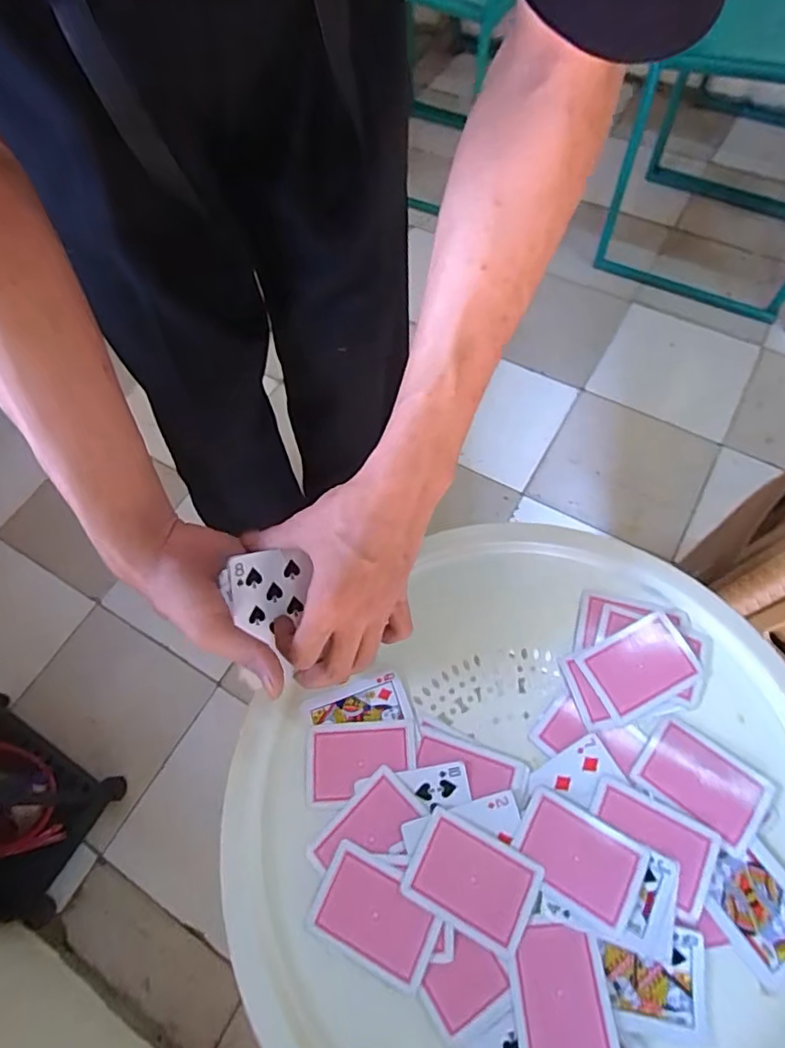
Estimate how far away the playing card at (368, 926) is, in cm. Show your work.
Edges: (323, 880), (432, 953)
Physical size ≈ 9.1 cm
Size in pixels = √((432 - 323)² + (953 - 880)²) = 131 px
Focal length ≈ 560 px
Distance = focal length · physical size / size in pixels = 560 · 9.1 / 131 = 38.9 cm
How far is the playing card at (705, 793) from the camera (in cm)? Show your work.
Edges: (648, 742), (761, 824)
Physical size ≈ 10.5 cm
Size in pixels = √((761 - 648)² + (824 - 742)²) = 140 px
Distance = focal length · physical size / size in pixels = 560 · 10.5 / 140 = 42.0 cm
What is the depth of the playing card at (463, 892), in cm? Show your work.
Edges: (415, 850), (530, 917)
Physical size ≈ 9.3 cm
Size in pixels = √((530 - 415)² + (917 - 850)²) = 133 px
Distance = focal length · physical size / size in pixels = 560 · 9.3 / 133 = 39.2 cm
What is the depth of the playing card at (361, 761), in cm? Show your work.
Edges: (309, 764), (408, 764)
Physical size ≈ 7.8 cm
Size in pixels = 408 - 309 = 99 px
Distance = focal length · physical size / size in pixels = 560 · 7.8 / 99 = 44.1 cm
